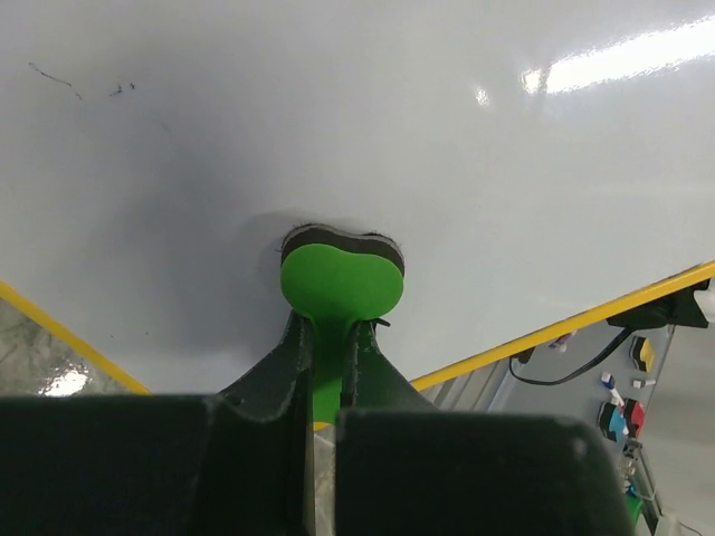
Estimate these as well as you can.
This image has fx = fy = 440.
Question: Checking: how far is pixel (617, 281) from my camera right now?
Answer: It's about 14.1 centimetres away.

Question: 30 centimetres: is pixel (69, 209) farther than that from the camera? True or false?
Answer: False.

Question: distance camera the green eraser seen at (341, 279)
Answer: Around 12.7 centimetres.

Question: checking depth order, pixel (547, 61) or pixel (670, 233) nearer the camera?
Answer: Pixel (547, 61).

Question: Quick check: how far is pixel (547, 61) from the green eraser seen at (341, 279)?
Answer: They're about 7.9 centimetres apart.

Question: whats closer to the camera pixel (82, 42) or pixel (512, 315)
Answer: Pixel (82, 42), I think.

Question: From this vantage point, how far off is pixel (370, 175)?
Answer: 12.7 centimetres.

